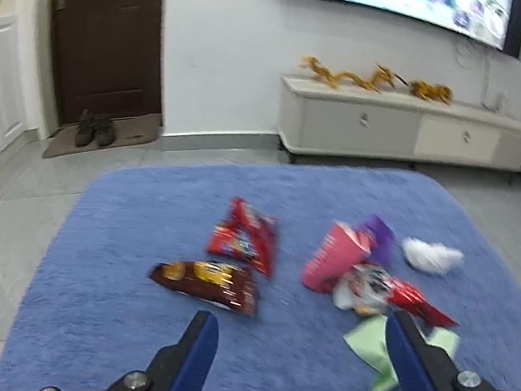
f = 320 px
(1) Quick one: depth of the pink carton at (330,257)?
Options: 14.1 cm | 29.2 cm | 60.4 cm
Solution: 29.2 cm
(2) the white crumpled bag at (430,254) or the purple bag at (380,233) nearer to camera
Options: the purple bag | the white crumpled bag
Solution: the purple bag
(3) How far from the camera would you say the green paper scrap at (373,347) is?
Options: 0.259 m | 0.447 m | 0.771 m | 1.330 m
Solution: 0.259 m
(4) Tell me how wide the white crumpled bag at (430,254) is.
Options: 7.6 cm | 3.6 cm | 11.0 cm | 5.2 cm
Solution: 3.6 cm
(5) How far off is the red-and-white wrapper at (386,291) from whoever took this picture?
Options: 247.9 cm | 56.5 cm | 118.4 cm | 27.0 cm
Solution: 27.0 cm
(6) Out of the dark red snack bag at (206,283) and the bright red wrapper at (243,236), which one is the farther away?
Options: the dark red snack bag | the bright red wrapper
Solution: the bright red wrapper
